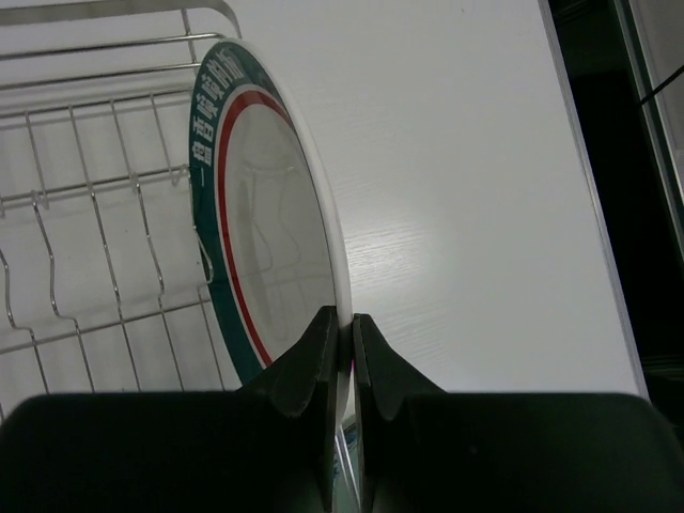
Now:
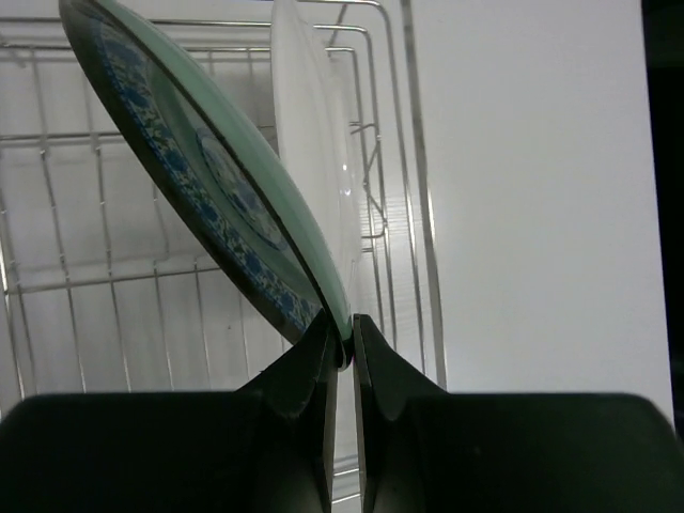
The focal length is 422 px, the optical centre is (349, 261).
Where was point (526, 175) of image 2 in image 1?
[439, 189]
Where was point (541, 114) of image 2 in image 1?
[447, 124]
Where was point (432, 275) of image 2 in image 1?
hidden
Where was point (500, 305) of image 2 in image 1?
[428, 329]
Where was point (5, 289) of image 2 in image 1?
out of view
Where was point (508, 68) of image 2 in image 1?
[404, 83]
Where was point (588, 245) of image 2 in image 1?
[521, 254]
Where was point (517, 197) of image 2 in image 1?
[432, 212]
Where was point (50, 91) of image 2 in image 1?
out of view
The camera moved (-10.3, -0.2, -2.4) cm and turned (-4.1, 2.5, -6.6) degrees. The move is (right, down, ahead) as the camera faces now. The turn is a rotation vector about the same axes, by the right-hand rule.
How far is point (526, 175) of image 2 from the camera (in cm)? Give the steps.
Same point in image 1: (439, 189)
Lens distortion: small
Without the rotation = (439, 189) rotated by (4.1, -2.5, 6.6) degrees = (430, 168)
Shift in x = 430 - 526 = -96 px
Pixels from centre = 430 - 349 = 81 px
Depth = (focal length * move right - pixels from centre * move ahead) / shift = (422 * (-10.3) - 81 * (-2.4)) / (-96) = (-4346.6 - (-194.4)) / (-96) = -4152.2 / (-96) = 43.3 cm
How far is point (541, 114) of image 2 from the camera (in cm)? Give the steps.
Same point in image 1: (447, 124)
Lens distortion: small
Without the rotation = (447, 124) rotated by (4.1, -2.5, 6.6) degrees = (447, 103)
Shift in x = 447 - 541 = -94 px
Pixels from centre = 447 - 349 = 98 px
Depth = (focal length * move right - pixels from centre * move ahead) / shift = (422 * (-10.3) - 98 * (-2.4)) / (-94) = (-4346.6 - (-235.2)) / (-94) = -4111.4 / (-94) = 43.7 cm
